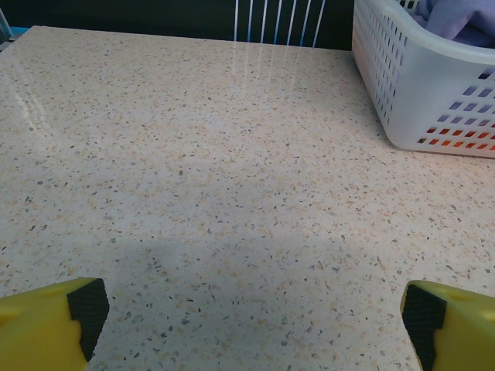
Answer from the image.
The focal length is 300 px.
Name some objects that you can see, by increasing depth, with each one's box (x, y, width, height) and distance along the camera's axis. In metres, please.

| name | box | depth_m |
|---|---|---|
| white plastic laundry basket | [353, 0, 142, 157] | 0.204 |
| purple cloth | [414, 0, 81, 48] | 0.226 |

